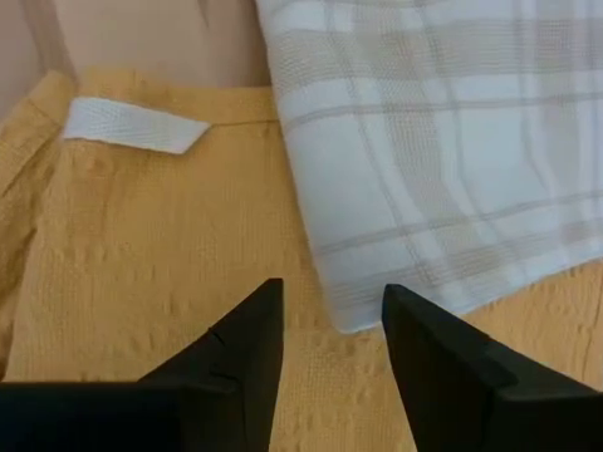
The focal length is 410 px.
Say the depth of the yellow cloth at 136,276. approx. 12.5 centimeters
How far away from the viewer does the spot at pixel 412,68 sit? approx. 13.6 centimeters
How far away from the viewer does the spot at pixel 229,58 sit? approx. 14.4 centimeters
